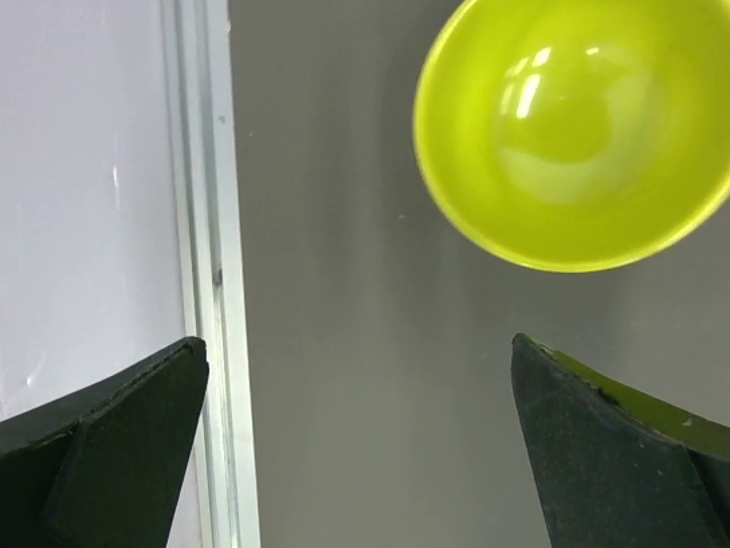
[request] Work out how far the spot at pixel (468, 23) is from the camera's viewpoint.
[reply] 0.193m
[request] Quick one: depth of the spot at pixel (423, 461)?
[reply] 0.278m
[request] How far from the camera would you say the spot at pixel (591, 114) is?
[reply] 0.210m
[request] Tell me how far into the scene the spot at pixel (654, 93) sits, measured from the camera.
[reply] 0.199m
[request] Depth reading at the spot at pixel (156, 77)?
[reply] 0.345m
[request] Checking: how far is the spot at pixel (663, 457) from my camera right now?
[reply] 0.074m
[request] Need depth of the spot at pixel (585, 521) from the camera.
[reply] 0.099m
